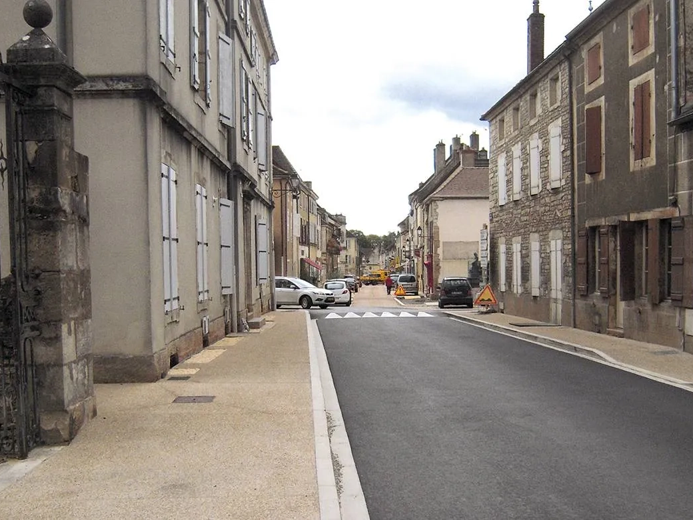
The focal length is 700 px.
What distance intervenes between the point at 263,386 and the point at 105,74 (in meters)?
4.62

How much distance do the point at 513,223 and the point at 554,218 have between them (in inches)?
167

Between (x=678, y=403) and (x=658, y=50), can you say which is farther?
(x=658, y=50)

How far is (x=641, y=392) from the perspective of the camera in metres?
8.98

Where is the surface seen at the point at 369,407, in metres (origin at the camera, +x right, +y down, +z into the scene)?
(0.27, 1.71, 8.11)

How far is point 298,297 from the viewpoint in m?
32.0

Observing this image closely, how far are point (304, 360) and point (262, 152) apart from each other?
39.0ft

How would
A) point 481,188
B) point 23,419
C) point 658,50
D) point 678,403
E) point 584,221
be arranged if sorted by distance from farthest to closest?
1. point 481,188
2. point 584,221
3. point 658,50
4. point 678,403
5. point 23,419

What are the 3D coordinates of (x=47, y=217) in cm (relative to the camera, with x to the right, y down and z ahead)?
(-257, -37, 599)

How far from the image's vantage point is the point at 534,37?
24.5 meters

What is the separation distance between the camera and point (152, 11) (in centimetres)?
932

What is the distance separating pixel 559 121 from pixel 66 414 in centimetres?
1689

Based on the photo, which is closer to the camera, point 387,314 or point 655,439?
point 655,439

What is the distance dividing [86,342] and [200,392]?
2.28 meters

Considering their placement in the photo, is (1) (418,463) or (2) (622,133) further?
(2) (622,133)

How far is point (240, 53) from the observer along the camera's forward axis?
1878cm

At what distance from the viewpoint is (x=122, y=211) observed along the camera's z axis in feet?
30.2

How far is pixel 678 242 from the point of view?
42.6 ft

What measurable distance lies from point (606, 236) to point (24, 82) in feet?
45.4

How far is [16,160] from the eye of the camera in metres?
5.91

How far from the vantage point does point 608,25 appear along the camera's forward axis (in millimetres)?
16543

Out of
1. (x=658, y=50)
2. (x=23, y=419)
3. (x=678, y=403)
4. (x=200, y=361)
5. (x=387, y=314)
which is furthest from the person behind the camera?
(x=387, y=314)

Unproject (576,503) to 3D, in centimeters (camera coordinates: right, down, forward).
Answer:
(156, 165, 475)
